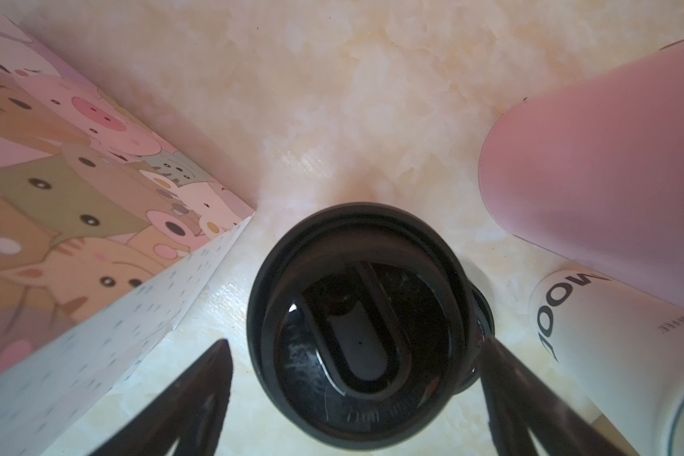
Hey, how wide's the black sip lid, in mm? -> 79 mm
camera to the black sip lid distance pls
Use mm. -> 94 mm
